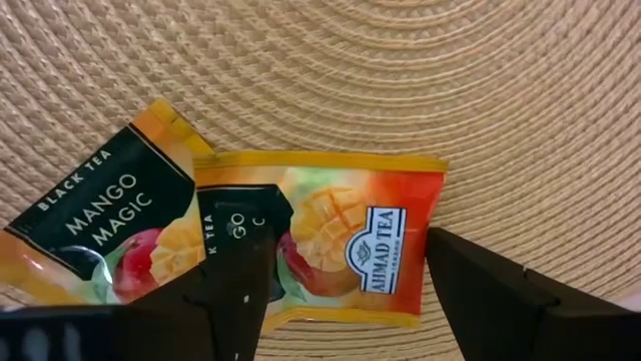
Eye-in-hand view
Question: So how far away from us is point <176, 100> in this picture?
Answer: approx. 9.4 centimeters

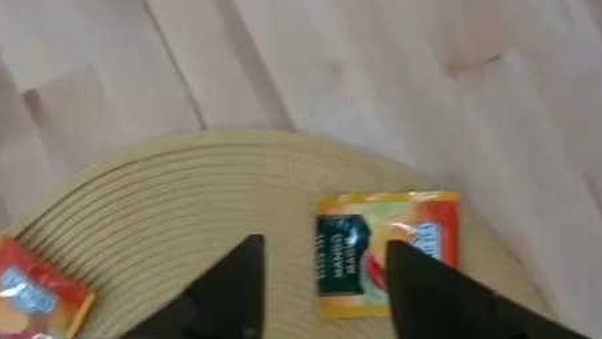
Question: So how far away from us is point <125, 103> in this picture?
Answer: approx. 24.6 centimeters

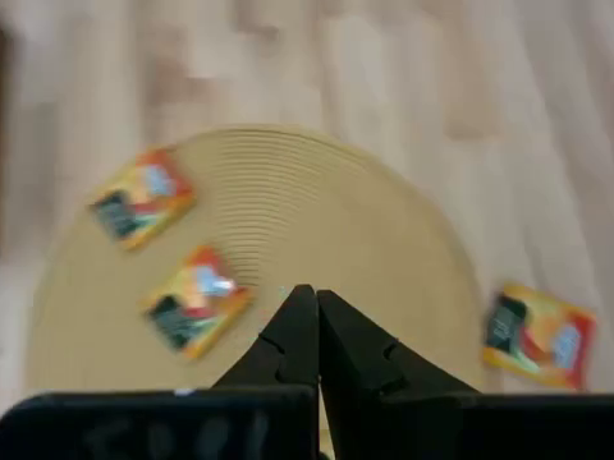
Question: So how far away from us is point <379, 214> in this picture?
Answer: approx. 35.8 centimeters

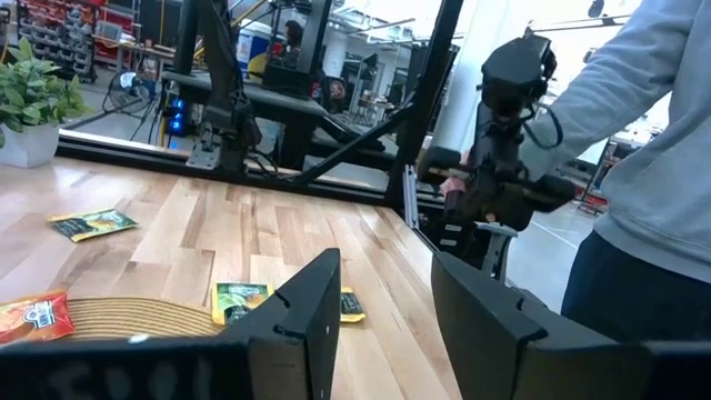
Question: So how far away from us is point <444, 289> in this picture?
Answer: approx. 9.4 centimeters

